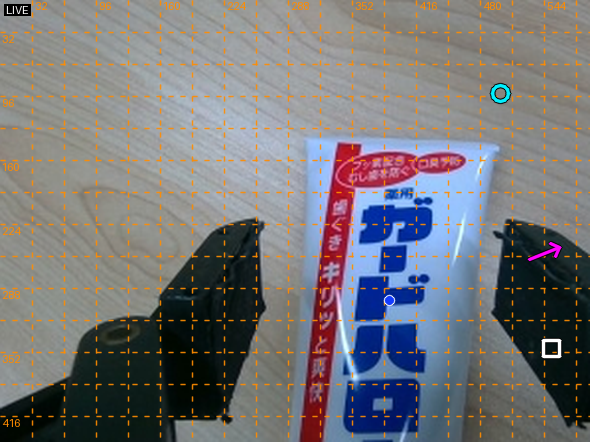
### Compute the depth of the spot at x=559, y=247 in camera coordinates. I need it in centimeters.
7.5 centimeters.

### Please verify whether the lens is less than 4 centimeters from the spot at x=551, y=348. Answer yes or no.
No.

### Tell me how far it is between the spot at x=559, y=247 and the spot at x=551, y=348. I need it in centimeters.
1.8 centimeters.

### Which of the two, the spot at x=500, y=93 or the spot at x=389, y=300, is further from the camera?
The spot at x=500, y=93.

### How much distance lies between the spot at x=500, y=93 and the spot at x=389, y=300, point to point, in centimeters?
8.6 centimeters.

